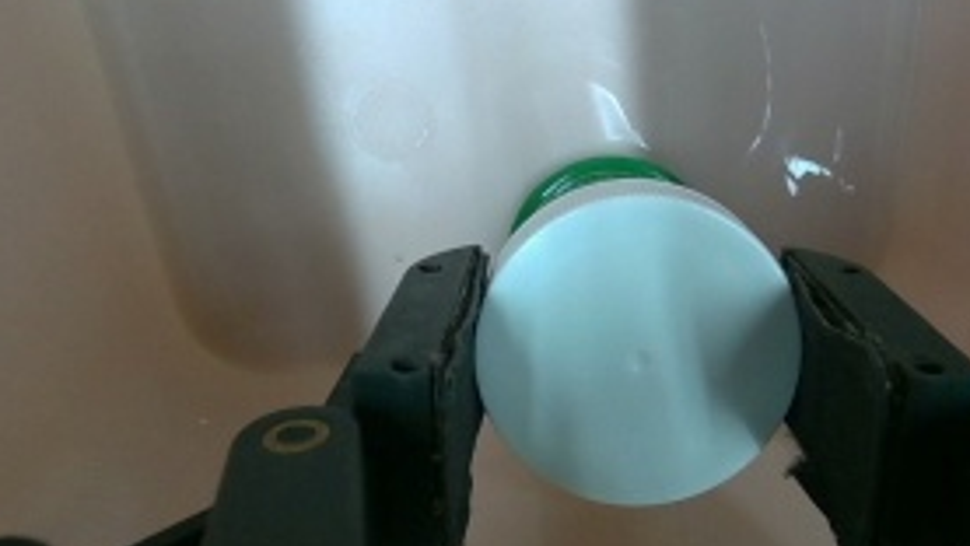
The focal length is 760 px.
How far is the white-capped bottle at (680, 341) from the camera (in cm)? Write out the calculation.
Actual size: about 3.5 cm
Edges: (477, 341), (800, 341)
Size in the image = 800 - 477 = 323 px
Depth = focal length * actual size / size in the image = 760 * 3.5 / 323 = 8.2 cm
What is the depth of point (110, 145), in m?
0.134
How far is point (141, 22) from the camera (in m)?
0.126
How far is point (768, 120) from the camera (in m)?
0.142
